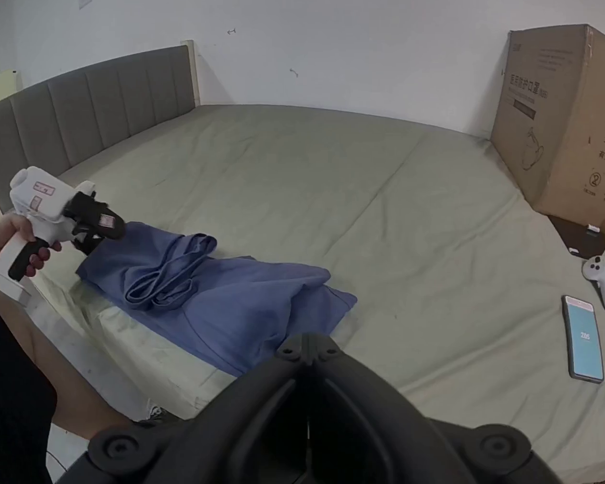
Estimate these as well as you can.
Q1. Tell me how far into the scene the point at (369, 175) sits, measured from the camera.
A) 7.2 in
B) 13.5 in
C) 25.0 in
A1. C

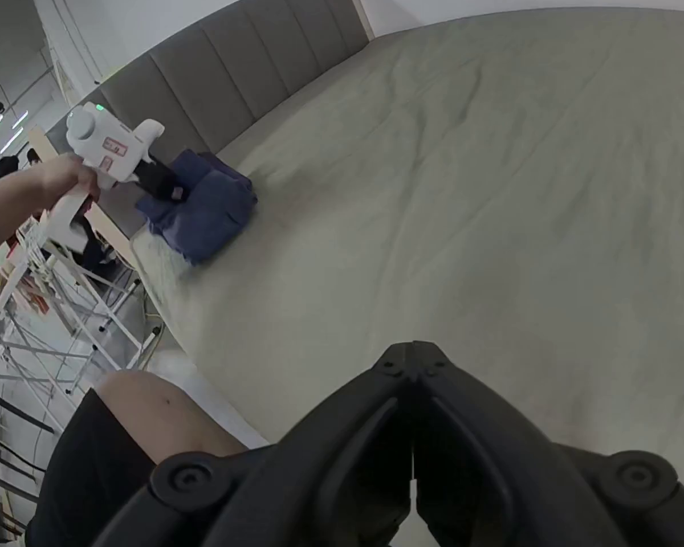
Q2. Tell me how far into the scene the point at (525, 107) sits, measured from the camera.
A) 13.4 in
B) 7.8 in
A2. A

